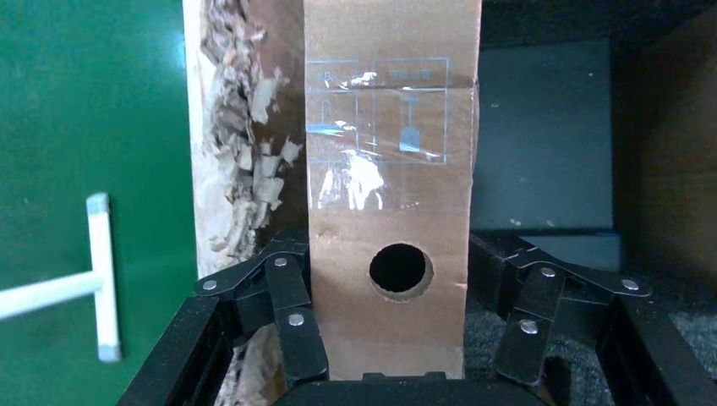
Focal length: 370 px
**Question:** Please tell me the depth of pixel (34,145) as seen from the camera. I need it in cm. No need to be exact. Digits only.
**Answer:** 39

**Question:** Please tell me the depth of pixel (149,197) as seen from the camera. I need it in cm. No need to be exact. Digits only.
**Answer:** 38

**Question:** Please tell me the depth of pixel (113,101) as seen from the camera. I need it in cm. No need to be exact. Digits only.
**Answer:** 37

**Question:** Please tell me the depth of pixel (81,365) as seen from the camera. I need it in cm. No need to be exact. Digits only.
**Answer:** 42

